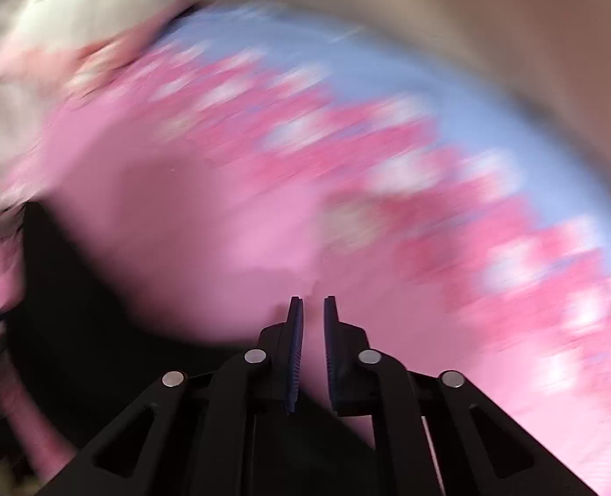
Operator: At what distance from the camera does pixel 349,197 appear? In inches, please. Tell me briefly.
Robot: 6.4 in, roughly.
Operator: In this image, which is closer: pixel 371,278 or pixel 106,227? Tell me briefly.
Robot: pixel 371,278
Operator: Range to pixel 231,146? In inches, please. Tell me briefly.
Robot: Somewhere near 7.4 in.
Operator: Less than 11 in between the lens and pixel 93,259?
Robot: Yes
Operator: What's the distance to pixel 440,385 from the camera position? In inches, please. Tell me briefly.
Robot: Estimated at 2.6 in.
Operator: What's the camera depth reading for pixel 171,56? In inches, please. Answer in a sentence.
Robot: I'd estimate 10.4 in.
